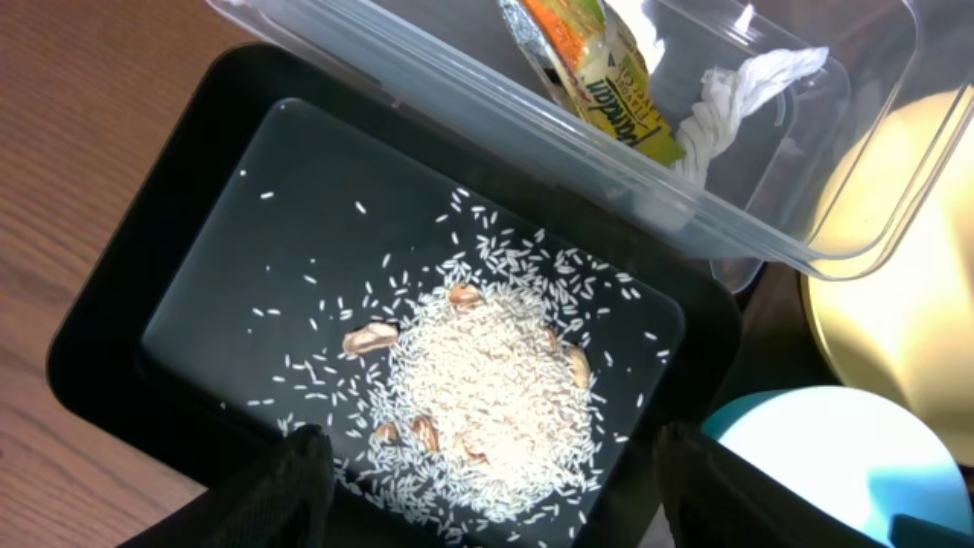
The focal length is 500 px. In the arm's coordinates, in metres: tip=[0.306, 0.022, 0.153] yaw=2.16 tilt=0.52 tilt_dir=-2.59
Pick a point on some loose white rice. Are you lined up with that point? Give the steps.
Loose white rice: pixel (487, 382)
Where the gripper would land: (480, 362)
Error right in the image: about 0.003 m
Error up in the image: about -0.009 m
Image right, in the arm's axes = (cos(yaw), sin(yaw)) = (cos(2.16), sin(2.16)) = (-0.556, 0.831)
Image up, in the arm's axes = (-sin(yaw), cos(yaw)) = (-0.831, -0.556)
Move = error right * image right + error up * image up = 0.003 * (-0.556, 0.831) + (-0.009) * (-0.831, -0.556) = (0.006, 0.007) m
Goal = tip + move = (0.306, 0.022) + (0.006, 0.007) = (0.312, 0.029) m
Length of the move = sqrt(0.006^2 + 0.007^2) = 0.009 m
Lined up (within 0.02 m)? 0.009 < 0.02, so yes
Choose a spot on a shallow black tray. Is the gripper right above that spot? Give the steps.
Shallow black tray: pixel (200, 289)
Where the gripper would land: (480, 362)
Error right in the image: about -0.148 m
Error up in the image: about 0.034 m
Image right, in the arm's axes = (cos(yaw), sin(yaw)) = (cos(2.16), sin(2.16)) = (-0.556, 0.831)
Image up, in the arm's axes = (-sin(yaw), cos(yaw)) = (-0.831, -0.556)
Move = error right * image right + error up * image up = -0.148 * (-0.556, 0.831) + 0.034 * (-0.831, -0.556) = (0.054, -0.142) m
Goal = tip + move = (0.306, 0.022) + (0.054, -0.142) = (0.360, -0.120) m
Length of the move = sqrt(0.054^2 + (-0.142)^2) = 0.152 m
Lined up (within 0.02 m)? 0.152 >= 0.02, so no
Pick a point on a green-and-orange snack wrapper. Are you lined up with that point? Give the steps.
Green-and-orange snack wrapper: pixel (609, 76)
Where the gripper would land: (480, 362)
Error right in the image: about 0.060 m
Error up in the image: about 0.139 m
Image right, in the arm's axes = (cos(yaw), sin(yaw)) = (cos(2.16), sin(2.16)) = (-0.556, 0.831)
Image up, in the arm's axes = (-sin(yaw), cos(yaw)) = (-0.831, -0.556)
Move = error right * image right + error up * image up = 0.060 * (-0.556, 0.831) + 0.139 * (-0.831, -0.556) = (-0.149, -0.027) m
Goal = tip + move = (0.306, 0.022) + (-0.149, -0.027) = (0.157, -0.005) m
Length of the move = sqrt((-0.149)^2 + (-0.027)^2) = 0.151 m
Lined up (within 0.02 m)? 0.151 >= 0.02, so no
